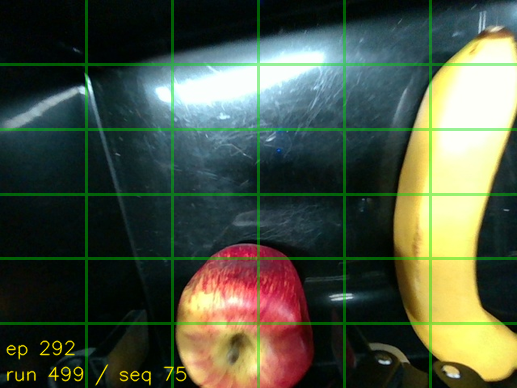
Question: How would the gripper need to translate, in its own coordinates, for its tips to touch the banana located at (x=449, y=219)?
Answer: 9.9 centimetres right, 5.3 centimetres up and 1.3 centimetres back

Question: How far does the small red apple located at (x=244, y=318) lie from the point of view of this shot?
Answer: 13.7 centimetres

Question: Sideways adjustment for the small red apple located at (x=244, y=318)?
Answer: 0.3 centimetres right

